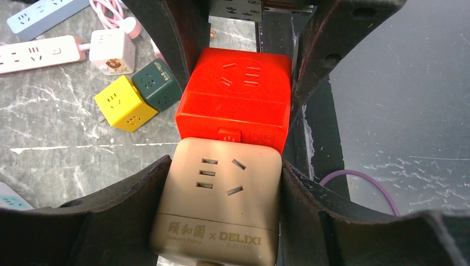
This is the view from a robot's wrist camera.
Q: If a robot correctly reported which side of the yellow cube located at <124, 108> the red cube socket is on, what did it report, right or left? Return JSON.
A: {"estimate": "right"}
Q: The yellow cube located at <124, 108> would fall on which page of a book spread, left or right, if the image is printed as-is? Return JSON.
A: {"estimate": "left"}
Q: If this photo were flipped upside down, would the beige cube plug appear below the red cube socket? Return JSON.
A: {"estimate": "no"}
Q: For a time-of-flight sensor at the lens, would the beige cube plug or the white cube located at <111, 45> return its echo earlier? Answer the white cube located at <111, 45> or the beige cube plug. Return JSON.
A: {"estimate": "the beige cube plug"}
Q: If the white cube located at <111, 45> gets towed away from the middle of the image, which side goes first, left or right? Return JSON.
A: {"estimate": "left"}
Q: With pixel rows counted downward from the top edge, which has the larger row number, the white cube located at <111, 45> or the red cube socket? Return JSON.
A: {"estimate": "the red cube socket"}
